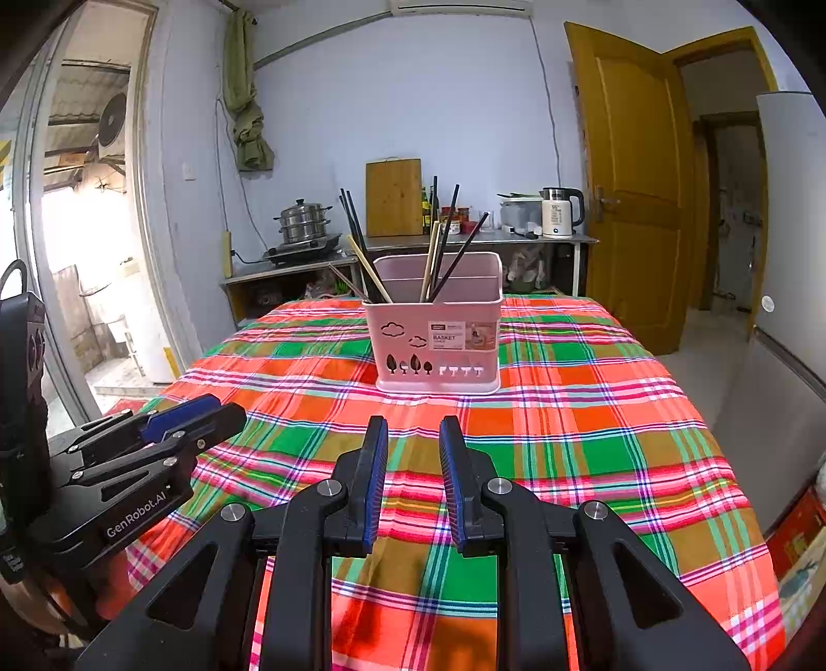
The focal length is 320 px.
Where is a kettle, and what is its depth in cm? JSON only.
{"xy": [557, 222], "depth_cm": 123.4}
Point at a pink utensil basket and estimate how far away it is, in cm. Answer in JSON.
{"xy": [443, 346], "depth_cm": 33.6}
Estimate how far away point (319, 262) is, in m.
1.36
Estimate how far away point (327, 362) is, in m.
0.43
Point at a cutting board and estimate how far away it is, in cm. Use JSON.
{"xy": [391, 182], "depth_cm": 157.9}
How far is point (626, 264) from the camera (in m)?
1.36
